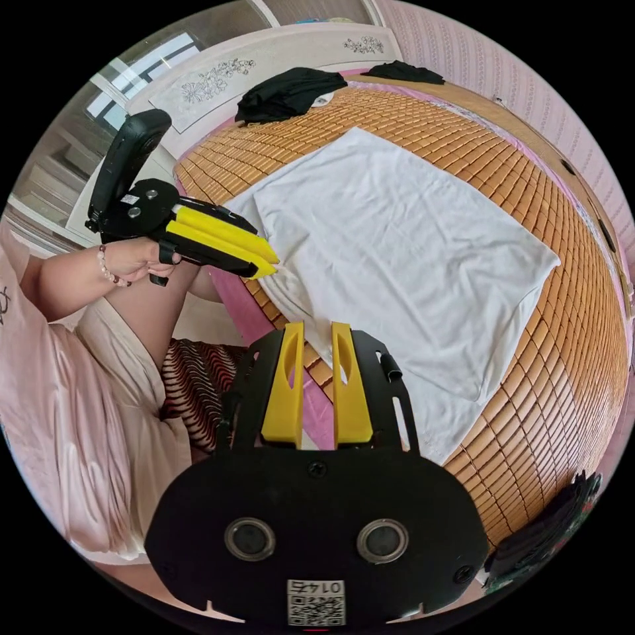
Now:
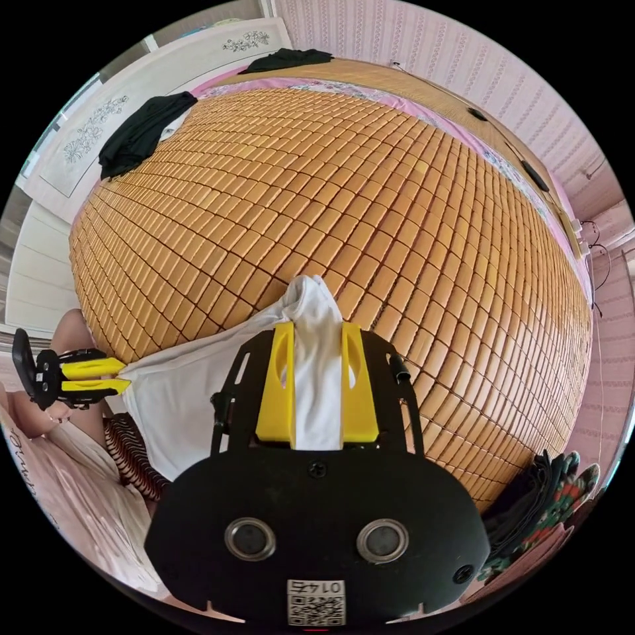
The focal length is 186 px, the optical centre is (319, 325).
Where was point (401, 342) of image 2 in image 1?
[548, 318]
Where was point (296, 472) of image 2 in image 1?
on the gripper
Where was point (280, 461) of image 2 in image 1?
on the gripper
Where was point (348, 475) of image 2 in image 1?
on the gripper
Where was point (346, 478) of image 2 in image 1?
on the gripper
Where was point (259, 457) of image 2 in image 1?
on the gripper
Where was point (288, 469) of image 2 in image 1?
on the gripper
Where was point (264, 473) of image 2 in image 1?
on the gripper
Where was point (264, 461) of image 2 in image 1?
on the gripper
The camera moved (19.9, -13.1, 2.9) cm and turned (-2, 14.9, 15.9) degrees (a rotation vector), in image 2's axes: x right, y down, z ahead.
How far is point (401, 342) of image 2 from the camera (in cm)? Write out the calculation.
Match in image 1: (548, 318)
Lens distortion: too large to triangulate
Depth ≈ 20.8 cm
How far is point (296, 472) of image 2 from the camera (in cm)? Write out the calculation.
Match in image 1: it moves with the camera, so can't triangulate
Depth ≈ 4.3 cm
